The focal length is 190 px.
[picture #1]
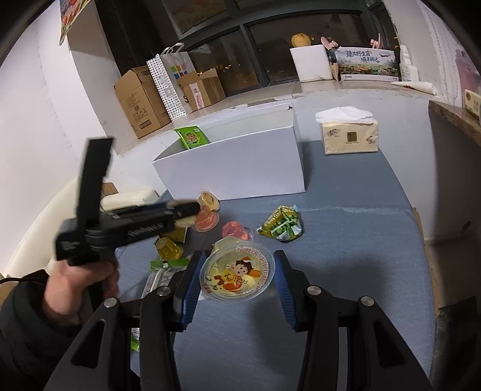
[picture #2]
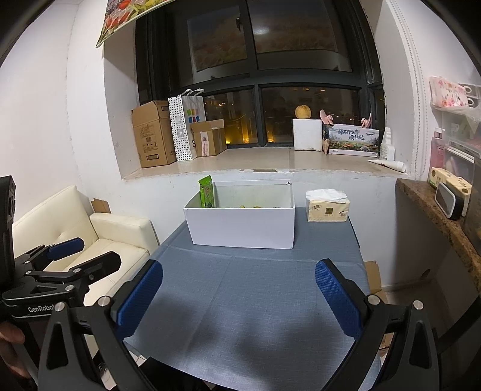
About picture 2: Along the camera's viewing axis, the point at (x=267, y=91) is 39.7 in out.
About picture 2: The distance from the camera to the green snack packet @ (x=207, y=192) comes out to 23.0 in.
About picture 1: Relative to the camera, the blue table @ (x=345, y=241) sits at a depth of 8.1 in.
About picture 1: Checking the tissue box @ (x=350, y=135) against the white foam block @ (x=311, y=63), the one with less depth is the tissue box.
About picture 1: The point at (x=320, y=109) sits 17.0 in from the camera.
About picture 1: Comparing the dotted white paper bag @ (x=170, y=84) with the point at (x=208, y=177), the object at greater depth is the dotted white paper bag @ (x=170, y=84).
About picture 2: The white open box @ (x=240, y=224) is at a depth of 17.9 in.
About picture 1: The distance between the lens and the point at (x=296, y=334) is 5.7 in.
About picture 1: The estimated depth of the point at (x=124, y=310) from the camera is 2.5 in.
